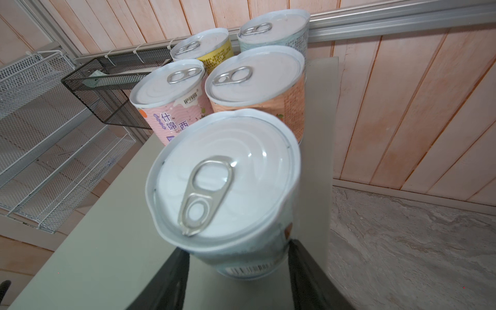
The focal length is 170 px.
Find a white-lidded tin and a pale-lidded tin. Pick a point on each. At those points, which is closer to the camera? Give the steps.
White-lidded tin: at (279, 27), depth ≈ 17.5 cm
Pale-lidded tin: at (169, 98), depth ≈ 13.9 cm
Compare the depths: 13.9 < 17.5
Closer to the camera: pale-lidded tin
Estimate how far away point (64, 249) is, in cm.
15.0
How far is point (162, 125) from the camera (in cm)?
15.6
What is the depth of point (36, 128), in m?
0.499
